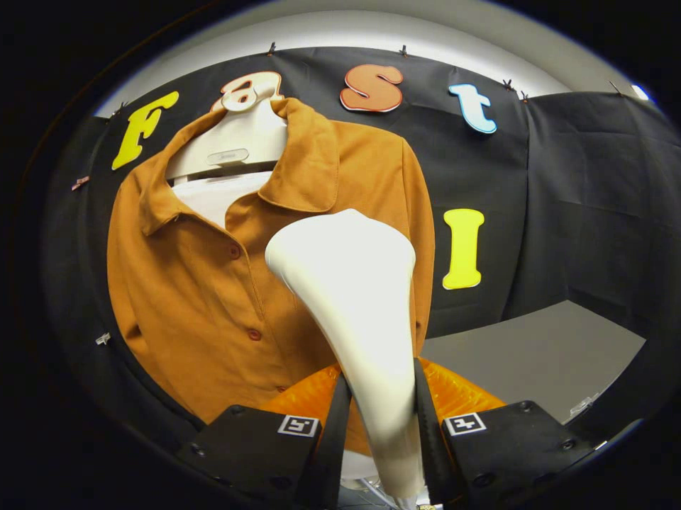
the shirt near (207, 297) distance from viewpoint - 8.3 in
the desk near (533, 354) distance from viewpoint - 10.7 in
pixel (555, 392) distance from viewpoint - 6.7 in
pixel (499, 231) distance from viewpoint - 30.2 in
pixel (290, 120) distance from viewpoint - 7.7 in
pixel (297, 389) distance from viewpoint - 3.8 in
more distant: pixel (224, 375) or pixel (455, 152) - pixel (455, 152)
pixel (232, 401) distance to camera - 9.1 in
